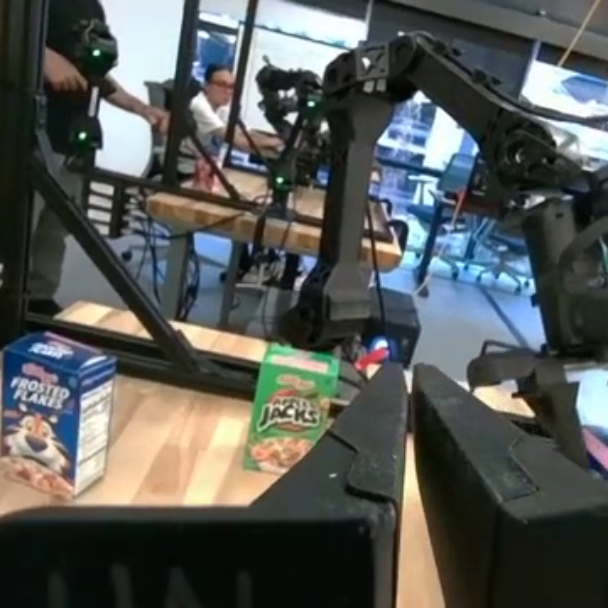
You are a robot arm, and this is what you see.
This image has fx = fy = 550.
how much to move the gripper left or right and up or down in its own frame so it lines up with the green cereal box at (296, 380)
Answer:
0.079 metres left, then 0.203 metres down
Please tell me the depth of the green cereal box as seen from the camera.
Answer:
0.527 metres
